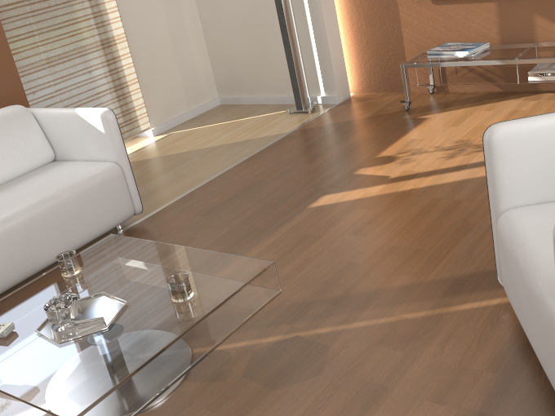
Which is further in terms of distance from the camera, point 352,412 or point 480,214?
point 480,214

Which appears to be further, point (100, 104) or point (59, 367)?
point (100, 104)

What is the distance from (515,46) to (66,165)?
9.25 ft

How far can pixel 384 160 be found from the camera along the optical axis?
162 inches

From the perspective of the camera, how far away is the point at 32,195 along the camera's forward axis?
11.7ft

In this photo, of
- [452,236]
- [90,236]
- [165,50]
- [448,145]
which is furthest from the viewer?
[165,50]

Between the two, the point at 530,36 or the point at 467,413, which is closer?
the point at 467,413

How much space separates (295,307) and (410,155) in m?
1.61

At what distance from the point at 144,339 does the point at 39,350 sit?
0.36m

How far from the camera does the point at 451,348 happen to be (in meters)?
2.37

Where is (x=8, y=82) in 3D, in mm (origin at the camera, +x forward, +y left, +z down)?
(4559, 1691, -788)

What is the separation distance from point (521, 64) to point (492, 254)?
228 centimetres

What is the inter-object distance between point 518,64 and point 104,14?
2896 mm

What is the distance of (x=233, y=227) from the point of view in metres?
3.67

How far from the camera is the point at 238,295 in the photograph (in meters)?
2.41

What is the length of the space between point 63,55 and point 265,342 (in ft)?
10.2

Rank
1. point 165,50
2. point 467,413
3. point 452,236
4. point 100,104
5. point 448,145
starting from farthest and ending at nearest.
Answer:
point 165,50 → point 100,104 → point 448,145 → point 452,236 → point 467,413

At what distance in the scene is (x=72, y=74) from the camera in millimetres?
5010

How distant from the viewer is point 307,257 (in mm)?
3193

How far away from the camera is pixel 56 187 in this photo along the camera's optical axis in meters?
3.60

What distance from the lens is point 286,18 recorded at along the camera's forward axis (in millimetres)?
5129

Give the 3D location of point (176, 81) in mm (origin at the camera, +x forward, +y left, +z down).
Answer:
(5795, 808, -1011)

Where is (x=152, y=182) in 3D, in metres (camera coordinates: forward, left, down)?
(4.60, 0.80, -0.16)
